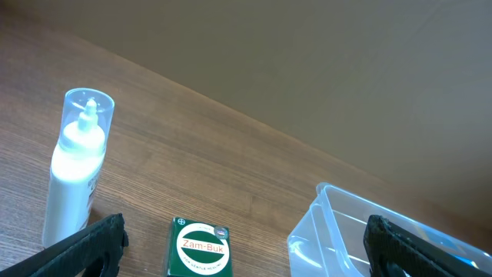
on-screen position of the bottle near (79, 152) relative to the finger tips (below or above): Above.
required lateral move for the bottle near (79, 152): Left.
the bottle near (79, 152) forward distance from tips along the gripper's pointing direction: 2.7 in.
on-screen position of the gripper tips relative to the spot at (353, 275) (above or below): Above.
